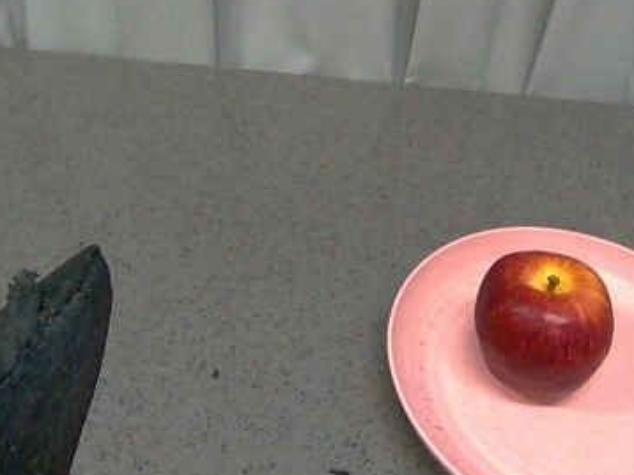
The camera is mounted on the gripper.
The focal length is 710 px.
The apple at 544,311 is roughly 7.5cm across.
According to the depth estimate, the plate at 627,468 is 38.2cm from the camera.
